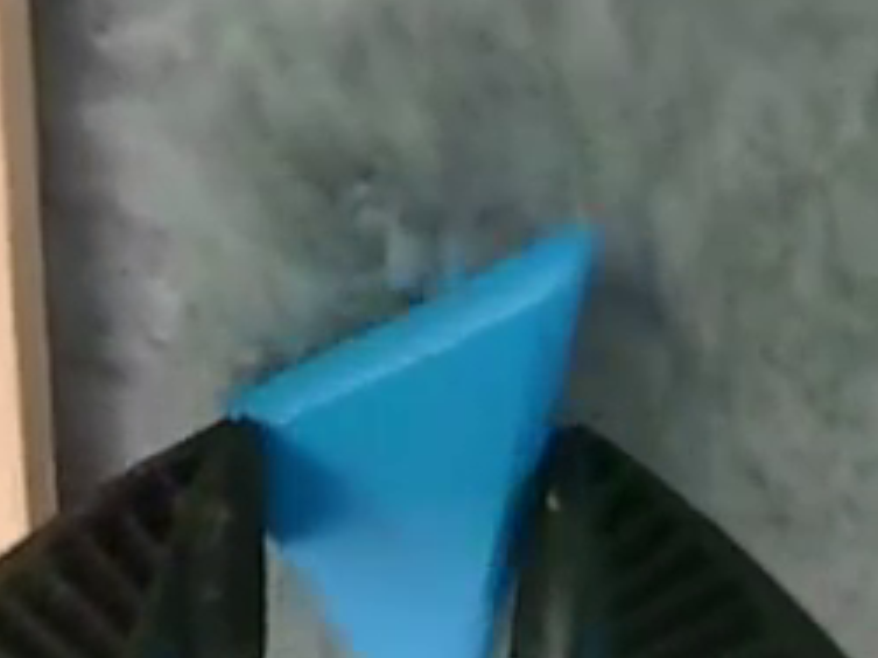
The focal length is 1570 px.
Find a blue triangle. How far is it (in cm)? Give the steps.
Position in the image: (425, 446)
Edge pixels: (264, 434), (517, 501)
Size in pixels = √((517 − 264)² + (501 − 434)²) = 262 px
Physical size ≈ 2.0 cm
Depth = focal length × physical size / size in pixels = 1570 × 2.0 / 262 = 12.0 cm
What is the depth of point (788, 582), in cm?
12.9
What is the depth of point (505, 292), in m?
0.115
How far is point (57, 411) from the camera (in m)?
0.126
